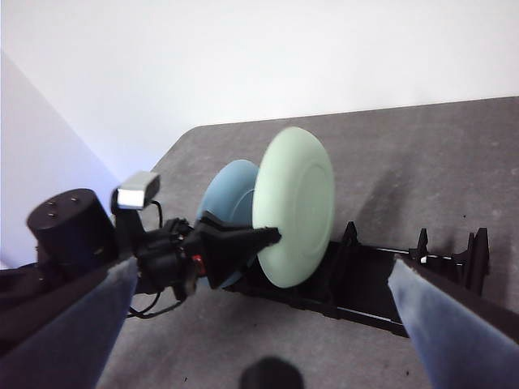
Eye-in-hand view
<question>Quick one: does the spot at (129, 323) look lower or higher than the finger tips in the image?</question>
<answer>Lower</answer>
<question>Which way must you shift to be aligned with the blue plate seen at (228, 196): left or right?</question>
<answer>Left</answer>
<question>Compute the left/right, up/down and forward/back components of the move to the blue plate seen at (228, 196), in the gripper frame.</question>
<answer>Left by 0.049 m, down by 0.106 m, forward by 0.333 m</answer>
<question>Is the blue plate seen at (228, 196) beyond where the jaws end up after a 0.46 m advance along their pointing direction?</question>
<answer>Nope</answer>
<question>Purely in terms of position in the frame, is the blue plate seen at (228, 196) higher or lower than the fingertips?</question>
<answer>Higher</answer>
